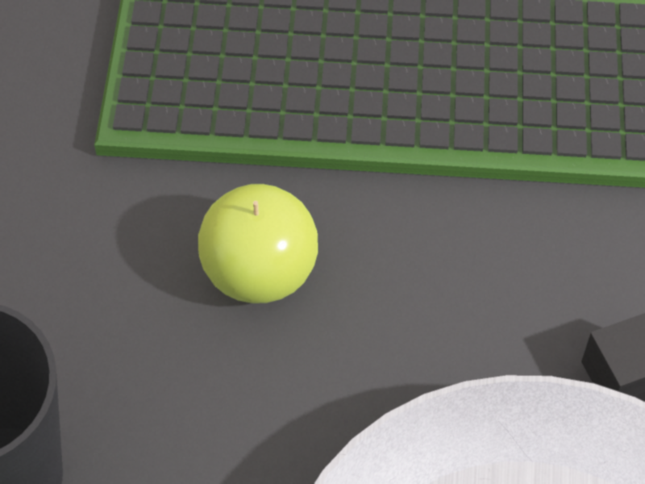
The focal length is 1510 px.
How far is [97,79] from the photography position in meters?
0.882

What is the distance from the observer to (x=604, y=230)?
2.718 feet

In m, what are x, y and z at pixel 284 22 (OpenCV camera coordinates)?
(-0.022, -0.128, 0.883)

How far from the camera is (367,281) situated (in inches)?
31.90

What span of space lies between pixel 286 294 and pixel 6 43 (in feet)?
0.817

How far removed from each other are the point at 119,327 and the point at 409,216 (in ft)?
0.556

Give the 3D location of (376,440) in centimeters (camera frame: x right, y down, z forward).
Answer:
(2.6, 9.4, 71.8)

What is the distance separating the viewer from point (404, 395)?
0.775 meters

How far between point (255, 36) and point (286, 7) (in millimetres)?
29

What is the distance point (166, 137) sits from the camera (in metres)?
0.843

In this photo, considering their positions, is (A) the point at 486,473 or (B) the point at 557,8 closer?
(A) the point at 486,473

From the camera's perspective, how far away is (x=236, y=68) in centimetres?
86.5

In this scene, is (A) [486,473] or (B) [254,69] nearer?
(A) [486,473]

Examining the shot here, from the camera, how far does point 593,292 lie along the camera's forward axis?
2.650 feet

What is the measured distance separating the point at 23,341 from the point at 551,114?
33.2 cm

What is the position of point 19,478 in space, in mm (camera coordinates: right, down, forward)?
(-135, 106, 677)

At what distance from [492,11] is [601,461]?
285 millimetres

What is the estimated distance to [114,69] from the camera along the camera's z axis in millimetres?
868

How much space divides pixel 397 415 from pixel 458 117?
0.664ft

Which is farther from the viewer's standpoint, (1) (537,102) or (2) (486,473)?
(1) (537,102)

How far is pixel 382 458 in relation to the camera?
724 millimetres
